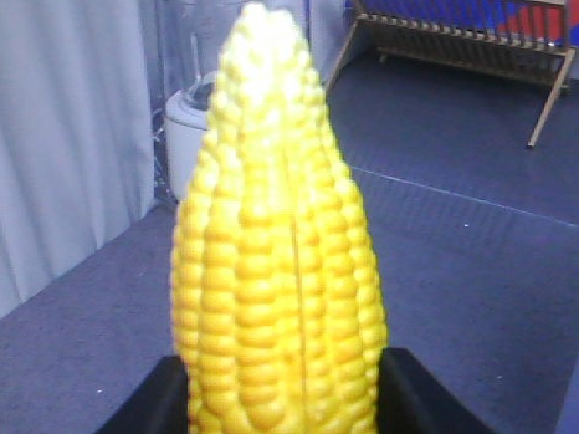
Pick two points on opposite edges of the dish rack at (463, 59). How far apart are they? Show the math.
True size ~ 44.2 cm
Edges: (345, 45), (568, 72)
Size in the image = sqrt((568 - 345)**2 + (72 - 45)**2) = 225 px
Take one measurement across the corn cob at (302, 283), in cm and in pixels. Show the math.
True size ~ 4.0 cm
Edges: (171, 285), (380, 283)
Size in the image = sqrt((380 - 171)**2 + (285 - 283)**2) = 209 px
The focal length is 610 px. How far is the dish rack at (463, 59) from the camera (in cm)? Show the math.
Distance = focal length * true size / size in the image = 610 * 44.2 / 225 = 119.8 cm
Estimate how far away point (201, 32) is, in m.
0.791
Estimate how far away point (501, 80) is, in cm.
131.0
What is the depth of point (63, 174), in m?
0.745
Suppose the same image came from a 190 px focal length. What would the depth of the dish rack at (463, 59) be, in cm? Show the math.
Distance = focal length * true size / size in the image = 190 * 44.2 / 225 = 37.3 cm
